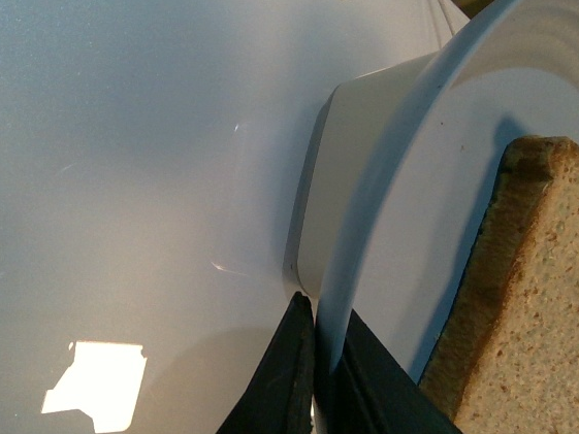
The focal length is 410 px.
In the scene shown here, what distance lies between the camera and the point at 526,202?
0.132 metres

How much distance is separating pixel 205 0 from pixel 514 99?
330 millimetres

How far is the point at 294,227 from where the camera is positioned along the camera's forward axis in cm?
43.3

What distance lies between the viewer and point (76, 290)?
31.2cm

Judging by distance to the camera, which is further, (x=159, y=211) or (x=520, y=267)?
(x=159, y=211)

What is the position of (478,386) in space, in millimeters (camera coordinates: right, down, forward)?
(57, 51, 125)

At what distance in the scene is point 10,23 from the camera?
0.937 ft

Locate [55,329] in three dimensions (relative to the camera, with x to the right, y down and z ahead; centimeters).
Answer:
(-17.6, 8.5, 30.3)

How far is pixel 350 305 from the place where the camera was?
83 mm

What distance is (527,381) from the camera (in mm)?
132

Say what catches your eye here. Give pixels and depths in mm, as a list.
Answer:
- plate [433,203]: 121 mm

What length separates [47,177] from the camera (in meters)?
0.300

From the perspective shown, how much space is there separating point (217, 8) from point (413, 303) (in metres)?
0.360

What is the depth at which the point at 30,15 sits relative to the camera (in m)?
0.293

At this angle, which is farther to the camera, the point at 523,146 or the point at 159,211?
the point at 159,211

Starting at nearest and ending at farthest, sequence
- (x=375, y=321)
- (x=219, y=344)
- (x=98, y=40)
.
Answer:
(x=375, y=321), (x=98, y=40), (x=219, y=344)

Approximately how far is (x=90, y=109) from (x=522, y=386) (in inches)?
12.88

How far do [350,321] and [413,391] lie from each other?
21 mm
